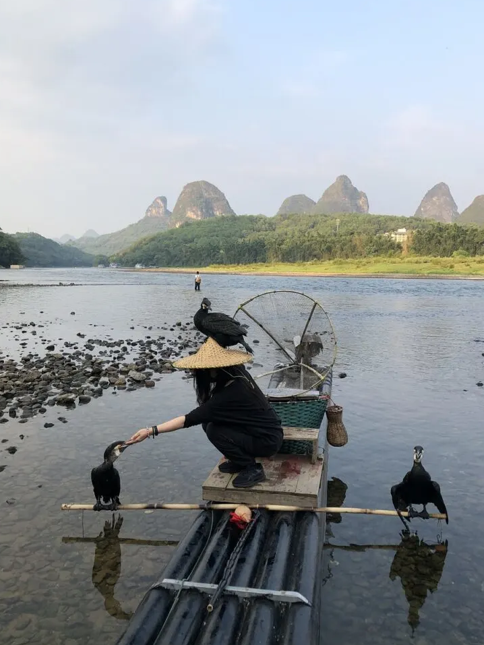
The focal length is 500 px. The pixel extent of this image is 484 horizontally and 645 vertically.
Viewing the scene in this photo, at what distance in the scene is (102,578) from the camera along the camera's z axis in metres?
5.82

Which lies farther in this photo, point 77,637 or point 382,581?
point 382,581

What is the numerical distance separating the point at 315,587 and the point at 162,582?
1.37 metres

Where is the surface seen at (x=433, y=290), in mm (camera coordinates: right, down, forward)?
(21666, -3569, 56252)

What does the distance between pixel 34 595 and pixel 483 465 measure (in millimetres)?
7266

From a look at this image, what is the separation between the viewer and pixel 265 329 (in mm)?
11595

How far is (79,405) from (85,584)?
6736 millimetres

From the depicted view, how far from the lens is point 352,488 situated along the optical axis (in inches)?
315

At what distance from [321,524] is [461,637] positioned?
1.69 meters

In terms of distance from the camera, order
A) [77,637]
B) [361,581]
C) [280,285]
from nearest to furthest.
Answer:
1. [77,637]
2. [361,581]
3. [280,285]

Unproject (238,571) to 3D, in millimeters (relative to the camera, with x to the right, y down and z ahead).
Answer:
(-34, 2268, 4554)

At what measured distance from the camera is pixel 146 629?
3.87 m

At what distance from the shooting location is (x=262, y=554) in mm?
4971

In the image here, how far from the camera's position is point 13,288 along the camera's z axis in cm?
5555

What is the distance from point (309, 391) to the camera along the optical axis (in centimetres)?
837

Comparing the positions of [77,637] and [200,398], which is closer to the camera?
[77,637]

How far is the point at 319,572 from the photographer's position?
481cm

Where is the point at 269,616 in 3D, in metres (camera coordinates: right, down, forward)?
(0.22, 2.33, 3.98)

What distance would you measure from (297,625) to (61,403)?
371 inches

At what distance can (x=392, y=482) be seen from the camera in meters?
8.14

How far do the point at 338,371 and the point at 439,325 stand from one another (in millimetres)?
14401

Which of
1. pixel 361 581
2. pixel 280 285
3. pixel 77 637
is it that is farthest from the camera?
pixel 280 285
